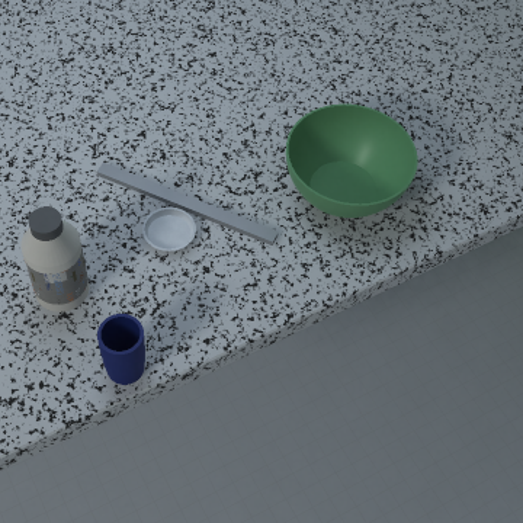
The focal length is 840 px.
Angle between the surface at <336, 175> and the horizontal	0 deg
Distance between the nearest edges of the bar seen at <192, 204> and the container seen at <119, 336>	17.7 cm
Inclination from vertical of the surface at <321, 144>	36 deg
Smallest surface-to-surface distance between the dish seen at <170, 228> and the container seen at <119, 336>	11.7 cm
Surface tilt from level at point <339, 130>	63 deg
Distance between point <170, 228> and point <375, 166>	24.8 cm
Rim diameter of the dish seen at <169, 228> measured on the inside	5.2 cm
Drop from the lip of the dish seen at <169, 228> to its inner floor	0.7 cm
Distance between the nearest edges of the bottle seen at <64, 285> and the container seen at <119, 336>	6.5 cm
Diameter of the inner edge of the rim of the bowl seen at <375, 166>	13.7 cm
